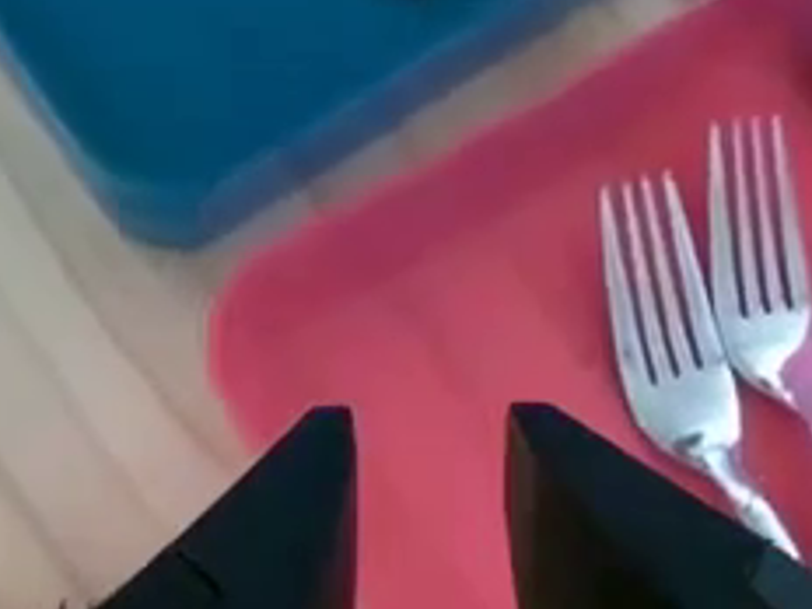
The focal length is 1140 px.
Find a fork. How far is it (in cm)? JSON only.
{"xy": [680, 390], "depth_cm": 26.1}
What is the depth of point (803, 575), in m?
0.071
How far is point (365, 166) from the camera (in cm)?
27.2
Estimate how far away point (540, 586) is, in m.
0.098
